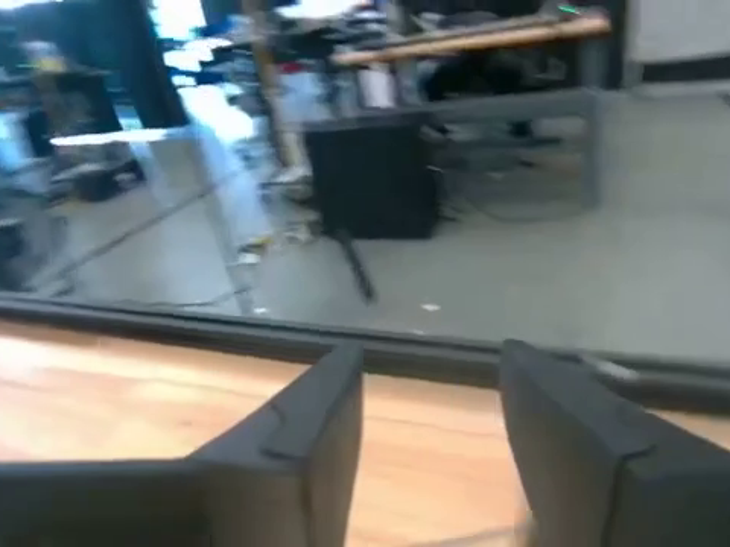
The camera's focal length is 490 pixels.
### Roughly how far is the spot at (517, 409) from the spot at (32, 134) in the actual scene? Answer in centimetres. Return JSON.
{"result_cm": 468.4}

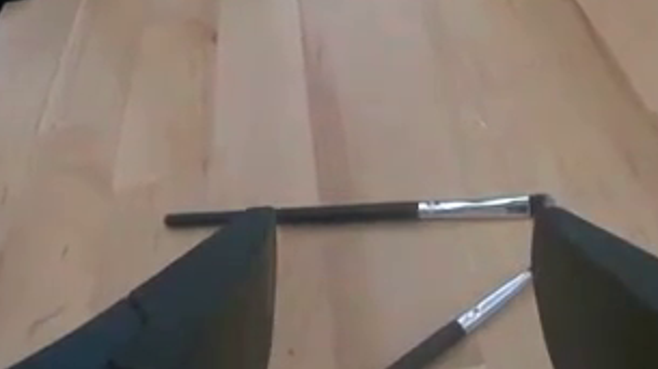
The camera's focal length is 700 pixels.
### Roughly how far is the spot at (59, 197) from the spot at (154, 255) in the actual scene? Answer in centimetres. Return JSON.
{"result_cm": 6.6}

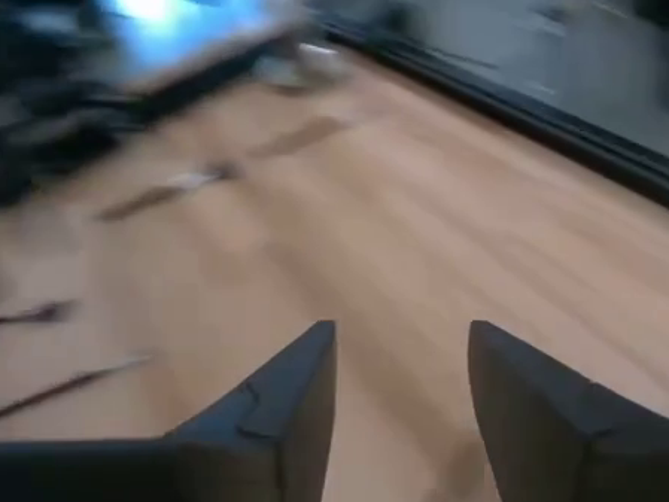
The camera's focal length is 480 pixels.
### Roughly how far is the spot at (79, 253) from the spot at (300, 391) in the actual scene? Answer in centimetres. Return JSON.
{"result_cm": 50.6}

